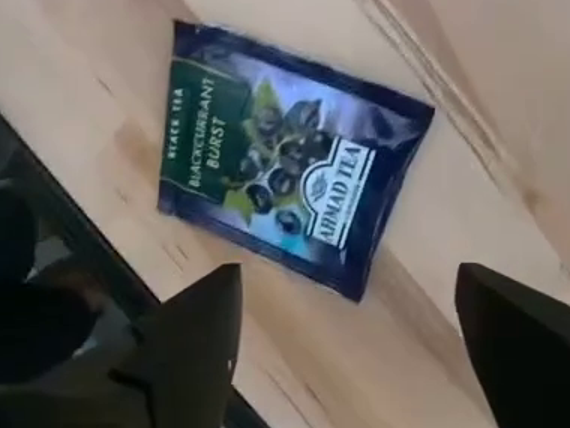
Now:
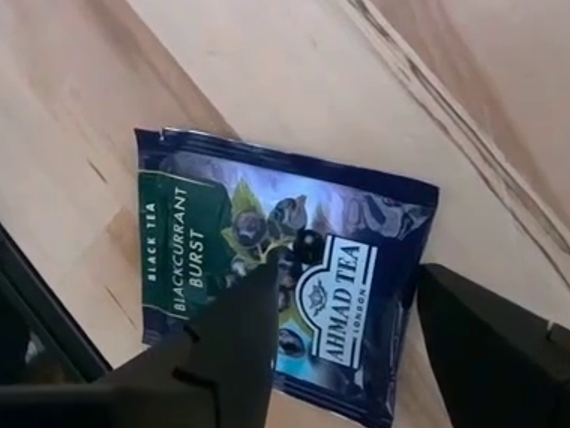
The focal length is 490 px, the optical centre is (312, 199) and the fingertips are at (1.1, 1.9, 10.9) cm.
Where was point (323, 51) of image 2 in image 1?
out of view
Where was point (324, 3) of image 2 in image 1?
out of view
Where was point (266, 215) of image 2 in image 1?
[284, 112]
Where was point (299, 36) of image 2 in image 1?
out of view
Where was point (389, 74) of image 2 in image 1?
out of view
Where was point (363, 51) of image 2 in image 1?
out of view
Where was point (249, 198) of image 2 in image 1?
[271, 96]
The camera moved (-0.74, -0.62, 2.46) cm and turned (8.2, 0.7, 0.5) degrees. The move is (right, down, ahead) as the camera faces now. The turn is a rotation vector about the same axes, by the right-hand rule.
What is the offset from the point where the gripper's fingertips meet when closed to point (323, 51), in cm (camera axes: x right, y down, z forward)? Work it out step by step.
Match in image 1: out of view, so can't triangulate
Depth by eye ~ 9.5 cm
Right of the camera = (x - centre x) * depth / focal length = (323 - 312) * 9.5 / 490 = 0.2 cm
Down from the camera = (y - centre y) * depth / focal length = (51 - 199) * 9.5 / 490 = -2.9 cm
Offset = (right, down, depth) - fingertips = (0.2, -2.9, 9.5) - (1.1, 1.9, 10.9) = (-0.9, -4.8, -1.4) cm
If I closed now, would that point be between the fingertips? no
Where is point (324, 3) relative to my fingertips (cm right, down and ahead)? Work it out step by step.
Match in image 1: out of view, so can't triangulate
Depth by eye ~ 9.3 cm
Right of the camera = (x - centre x) * depth / focal length = (324 - 312) * 9.3 / 490 = 0.2 cm
Down from the camera = (y - centre y) * depth / focal length = (3 - 199) * 9.3 / 490 = -3.7 cm
Offset = (right, down, depth) - fingertips = (0.2, -3.7, 9.3) - (1.1, 1.9, 10.9) = (-0.9, -5.6, -1.6) cm
If I closed now, would that point be between the fingertips? no
